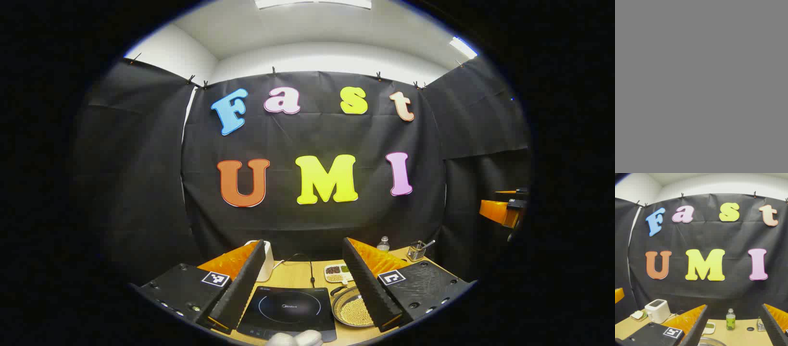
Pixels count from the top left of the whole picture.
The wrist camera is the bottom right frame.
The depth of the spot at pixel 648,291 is 97 centimetres.
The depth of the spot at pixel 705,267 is 91 centimetres.
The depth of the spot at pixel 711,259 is 91 centimetres.
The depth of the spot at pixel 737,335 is 47 centimetres.
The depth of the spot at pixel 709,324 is 63 centimetres.
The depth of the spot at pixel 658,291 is 95 centimetres.
